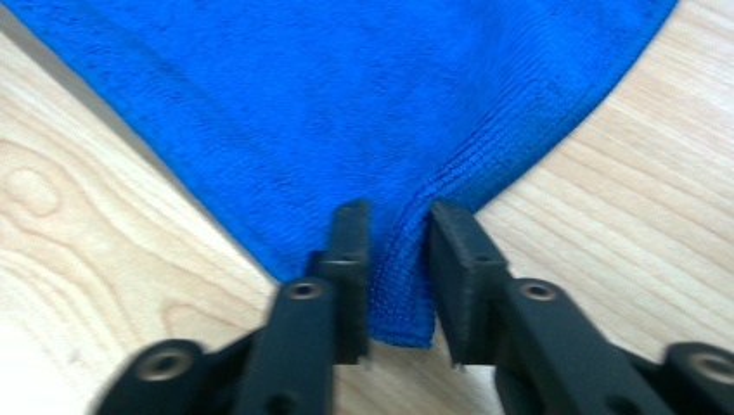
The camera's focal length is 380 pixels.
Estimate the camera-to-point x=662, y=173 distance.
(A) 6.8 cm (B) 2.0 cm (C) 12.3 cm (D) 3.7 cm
C
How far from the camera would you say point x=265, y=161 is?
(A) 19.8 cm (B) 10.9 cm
B
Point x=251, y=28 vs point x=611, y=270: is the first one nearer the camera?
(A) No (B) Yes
A
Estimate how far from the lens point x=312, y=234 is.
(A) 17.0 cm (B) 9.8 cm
B
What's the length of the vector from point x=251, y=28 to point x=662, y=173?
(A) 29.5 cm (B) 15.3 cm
B
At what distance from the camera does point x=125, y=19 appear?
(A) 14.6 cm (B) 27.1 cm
A
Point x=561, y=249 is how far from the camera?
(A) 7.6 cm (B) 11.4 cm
B
